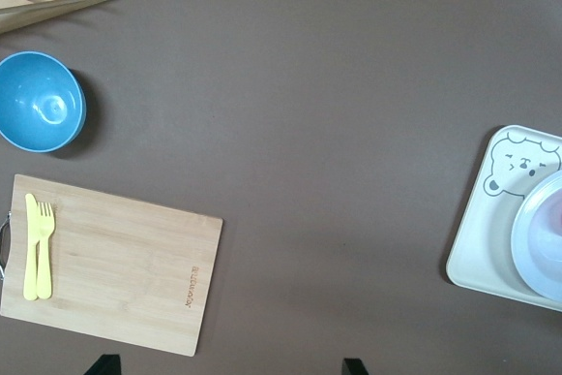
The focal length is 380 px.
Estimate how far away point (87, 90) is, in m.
0.57
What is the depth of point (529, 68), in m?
0.57
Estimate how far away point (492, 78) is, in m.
0.57
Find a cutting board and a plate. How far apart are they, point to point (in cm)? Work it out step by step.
Cutting board: pixel (133, 261), depth ≈ 60.0 cm
Plate: pixel (537, 227), depth ≈ 60.4 cm
Offset across the image ≈ 65.7 cm
Depth offset = 60.4 − 60.0 = 0.4 cm
Straight-line distance = √(offset across the image² + depth offset²) = √(65.7² + 0.4²) = 65.7 cm
